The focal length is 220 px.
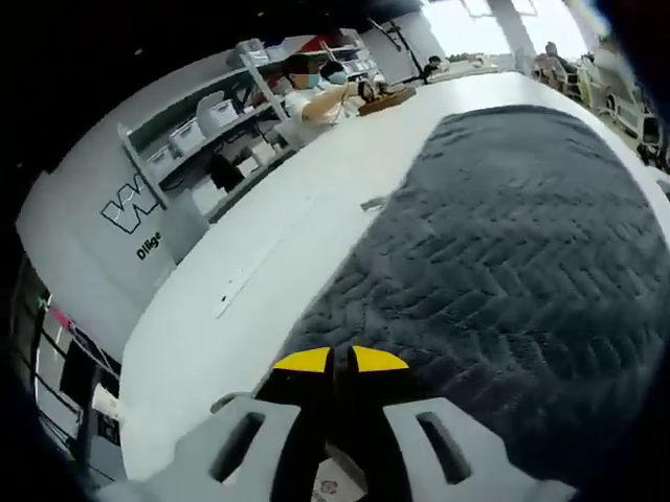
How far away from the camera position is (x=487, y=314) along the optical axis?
102mm

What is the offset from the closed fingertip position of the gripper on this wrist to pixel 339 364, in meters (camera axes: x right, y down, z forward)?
(0.003, 0.021, 0.002)

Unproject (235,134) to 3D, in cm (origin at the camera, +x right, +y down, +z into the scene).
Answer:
(-127.9, -143.4, 223.8)

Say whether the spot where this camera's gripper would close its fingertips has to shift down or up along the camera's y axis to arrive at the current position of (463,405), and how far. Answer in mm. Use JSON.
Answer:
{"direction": "down", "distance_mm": 24}

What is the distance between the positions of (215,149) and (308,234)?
2.57 m

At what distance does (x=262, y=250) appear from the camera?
33.2 cm

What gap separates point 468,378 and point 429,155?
29.3 centimetres

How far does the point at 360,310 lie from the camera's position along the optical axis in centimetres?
15.3

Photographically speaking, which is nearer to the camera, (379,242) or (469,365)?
(469,365)

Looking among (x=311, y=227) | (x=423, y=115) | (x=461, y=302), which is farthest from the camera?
(x=423, y=115)

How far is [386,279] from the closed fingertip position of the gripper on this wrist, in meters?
0.06

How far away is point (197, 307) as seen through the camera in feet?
1.03

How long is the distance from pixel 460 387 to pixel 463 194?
6.66 inches

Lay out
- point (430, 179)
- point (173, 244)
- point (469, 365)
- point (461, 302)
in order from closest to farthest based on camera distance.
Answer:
1. point (469, 365)
2. point (461, 302)
3. point (430, 179)
4. point (173, 244)

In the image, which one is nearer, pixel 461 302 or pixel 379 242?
pixel 461 302

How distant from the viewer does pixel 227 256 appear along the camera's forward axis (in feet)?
1.32

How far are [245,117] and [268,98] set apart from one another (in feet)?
1.22

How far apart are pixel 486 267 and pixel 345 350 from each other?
0.352 feet

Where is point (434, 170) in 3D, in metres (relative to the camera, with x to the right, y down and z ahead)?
(0.118, -0.098, 0.242)

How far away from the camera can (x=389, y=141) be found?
0.44 metres

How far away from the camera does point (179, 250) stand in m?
1.33

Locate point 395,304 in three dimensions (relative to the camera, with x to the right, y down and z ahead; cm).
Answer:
(3.7, 3.6, 14.1)

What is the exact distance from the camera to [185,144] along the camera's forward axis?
1390 mm

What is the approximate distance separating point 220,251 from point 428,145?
47.6cm

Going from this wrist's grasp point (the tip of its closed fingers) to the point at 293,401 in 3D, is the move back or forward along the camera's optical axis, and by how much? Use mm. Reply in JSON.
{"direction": "back", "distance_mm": 62}

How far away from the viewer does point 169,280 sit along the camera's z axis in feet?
1.96

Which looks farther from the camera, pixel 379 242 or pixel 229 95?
pixel 229 95
